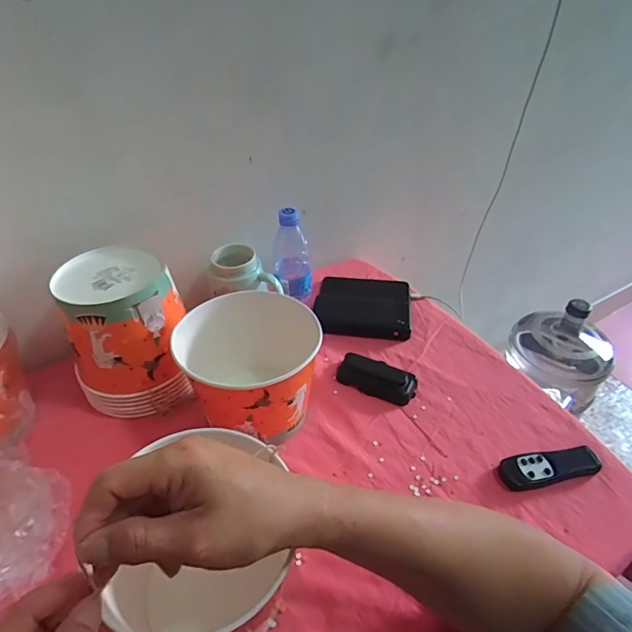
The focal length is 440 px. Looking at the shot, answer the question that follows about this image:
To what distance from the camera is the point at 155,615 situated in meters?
0.405

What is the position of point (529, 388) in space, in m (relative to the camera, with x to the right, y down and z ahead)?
(0.300, 0.102, 0.620)

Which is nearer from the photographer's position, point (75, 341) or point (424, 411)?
point (75, 341)

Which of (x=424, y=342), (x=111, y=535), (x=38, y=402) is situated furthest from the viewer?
(x=424, y=342)

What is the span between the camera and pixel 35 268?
1.785ft

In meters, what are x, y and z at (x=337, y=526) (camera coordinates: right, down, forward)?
(0.014, 0.139, 0.293)

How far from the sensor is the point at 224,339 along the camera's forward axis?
0.586 m

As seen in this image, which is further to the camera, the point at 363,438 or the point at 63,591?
the point at 363,438

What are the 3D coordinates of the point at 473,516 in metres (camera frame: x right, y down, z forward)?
(0.127, 0.163, 0.358)

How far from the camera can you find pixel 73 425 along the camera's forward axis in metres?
0.578

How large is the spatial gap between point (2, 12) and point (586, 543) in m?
0.800

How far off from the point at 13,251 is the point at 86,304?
0.122 meters

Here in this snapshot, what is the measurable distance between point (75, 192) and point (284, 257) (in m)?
0.305

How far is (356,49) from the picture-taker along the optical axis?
26.84 inches

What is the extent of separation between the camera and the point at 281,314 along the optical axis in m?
0.572

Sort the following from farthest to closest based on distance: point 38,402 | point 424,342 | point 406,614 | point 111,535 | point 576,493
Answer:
point 424,342, point 38,402, point 576,493, point 406,614, point 111,535

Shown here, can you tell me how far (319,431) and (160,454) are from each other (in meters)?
0.316

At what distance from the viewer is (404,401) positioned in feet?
1.962

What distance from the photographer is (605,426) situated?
162.0 cm

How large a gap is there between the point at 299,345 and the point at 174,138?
1.076ft

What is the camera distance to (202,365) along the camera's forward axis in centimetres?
60.1

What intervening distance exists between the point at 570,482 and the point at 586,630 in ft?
0.738
